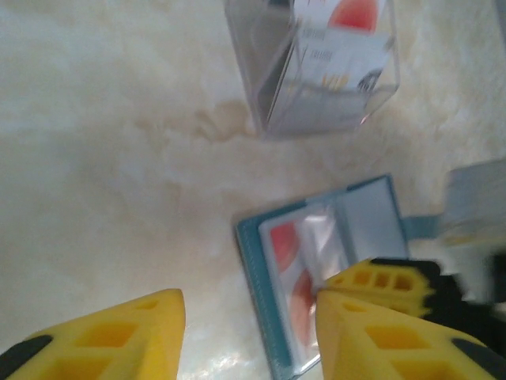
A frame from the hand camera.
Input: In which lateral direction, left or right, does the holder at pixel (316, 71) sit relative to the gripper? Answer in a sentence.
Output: Relative to my fingers, the holder at pixel (316, 71) is on my right.
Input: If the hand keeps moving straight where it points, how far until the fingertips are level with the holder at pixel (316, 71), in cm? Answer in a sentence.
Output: Depth-wise, along the approach, the holder at pixel (316, 71) lies in front of the fingers by 13.6 cm.
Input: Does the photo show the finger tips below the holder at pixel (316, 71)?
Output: Yes.
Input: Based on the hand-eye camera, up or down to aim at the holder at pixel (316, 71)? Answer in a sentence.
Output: In image space, the end effector points at the holder at pixel (316, 71) after moving up.
